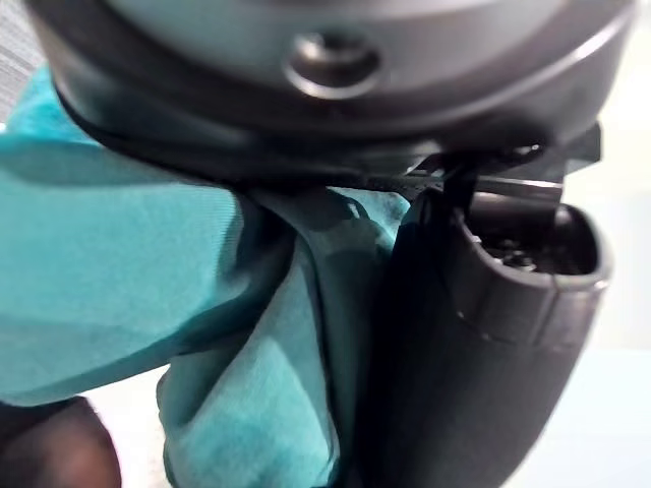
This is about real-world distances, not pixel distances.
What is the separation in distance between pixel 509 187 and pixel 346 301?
0.036 metres

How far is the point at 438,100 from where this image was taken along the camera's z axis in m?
0.047

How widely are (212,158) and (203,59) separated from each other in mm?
18

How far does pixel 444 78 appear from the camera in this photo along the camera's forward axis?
45 mm

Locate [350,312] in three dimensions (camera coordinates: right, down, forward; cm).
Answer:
(0.2, 1.1, 6.2)

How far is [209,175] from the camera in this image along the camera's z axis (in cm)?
6.2

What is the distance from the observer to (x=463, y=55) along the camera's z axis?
0.042 metres

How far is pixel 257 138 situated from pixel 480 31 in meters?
0.036

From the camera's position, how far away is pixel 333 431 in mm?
58

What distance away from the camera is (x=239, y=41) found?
0.135 ft

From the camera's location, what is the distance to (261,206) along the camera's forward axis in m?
0.064

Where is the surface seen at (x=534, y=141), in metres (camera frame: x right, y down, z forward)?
(0.035, -0.021, 0.054)

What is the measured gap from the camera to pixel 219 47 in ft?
0.137

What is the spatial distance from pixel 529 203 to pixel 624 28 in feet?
0.083

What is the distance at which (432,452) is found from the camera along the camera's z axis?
0.184 ft

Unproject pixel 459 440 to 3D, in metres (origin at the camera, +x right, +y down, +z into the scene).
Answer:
(0.022, 0.032, 0.054)

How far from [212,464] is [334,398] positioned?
0.080 ft

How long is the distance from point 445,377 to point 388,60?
51 millimetres
